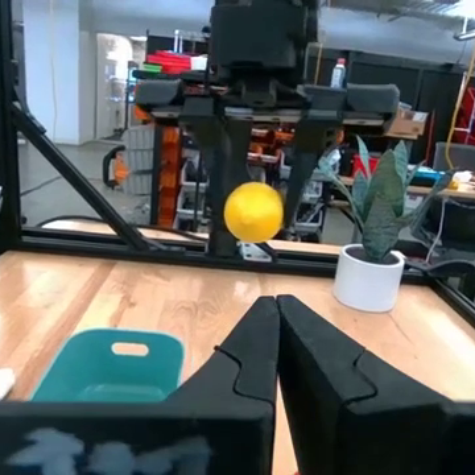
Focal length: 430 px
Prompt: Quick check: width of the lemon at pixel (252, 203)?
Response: Around 4.0cm.

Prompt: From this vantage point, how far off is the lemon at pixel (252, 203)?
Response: Around 28.8cm.

